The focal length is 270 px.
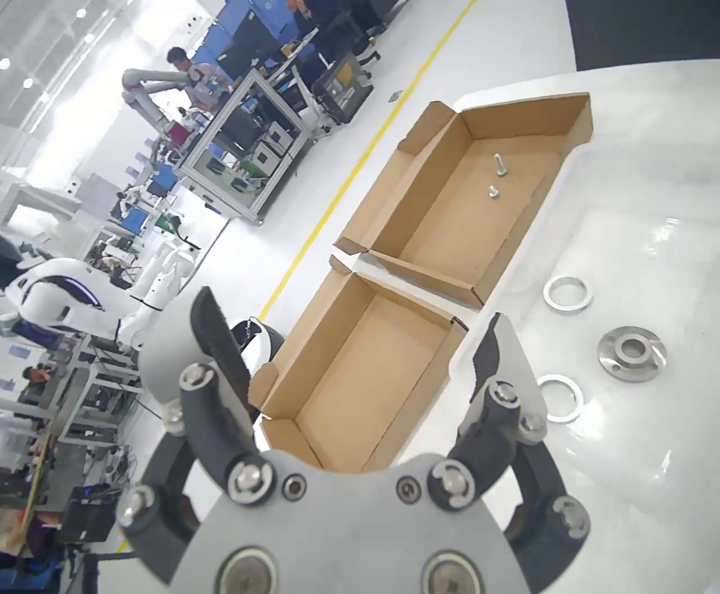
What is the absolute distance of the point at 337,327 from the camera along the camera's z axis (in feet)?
1.652

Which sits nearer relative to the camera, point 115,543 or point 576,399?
point 576,399

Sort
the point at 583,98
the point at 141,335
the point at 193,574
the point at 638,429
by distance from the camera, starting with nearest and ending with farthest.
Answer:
the point at 193,574, the point at 638,429, the point at 583,98, the point at 141,335

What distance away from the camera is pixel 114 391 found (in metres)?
3.272

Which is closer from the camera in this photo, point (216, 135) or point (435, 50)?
point (435, 50)

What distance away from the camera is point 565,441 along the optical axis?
260mm

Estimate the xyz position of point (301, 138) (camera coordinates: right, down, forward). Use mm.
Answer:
(-574, -1868, 3032)

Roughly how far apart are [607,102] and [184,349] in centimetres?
62.1

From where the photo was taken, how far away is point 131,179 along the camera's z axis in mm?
4383

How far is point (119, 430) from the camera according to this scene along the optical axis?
3.174m

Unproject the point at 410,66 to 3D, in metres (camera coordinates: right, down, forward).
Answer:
(0.571, -2.272, 2.488)

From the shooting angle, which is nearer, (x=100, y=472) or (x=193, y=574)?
(x=193, y=574)

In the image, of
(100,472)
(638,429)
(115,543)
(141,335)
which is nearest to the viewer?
(638,429)

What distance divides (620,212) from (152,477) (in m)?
0.482

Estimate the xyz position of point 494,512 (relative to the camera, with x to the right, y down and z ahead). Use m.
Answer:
(0.152, 0.224, 0.270)

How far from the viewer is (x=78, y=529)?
2142 mm

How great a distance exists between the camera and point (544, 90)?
0.454m

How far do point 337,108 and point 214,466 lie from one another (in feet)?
10.922

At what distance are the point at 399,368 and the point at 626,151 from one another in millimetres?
409

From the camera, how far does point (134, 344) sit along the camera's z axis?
104.1cm

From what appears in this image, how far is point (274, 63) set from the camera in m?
2.698

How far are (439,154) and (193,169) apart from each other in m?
2.827

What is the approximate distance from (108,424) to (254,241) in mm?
2958
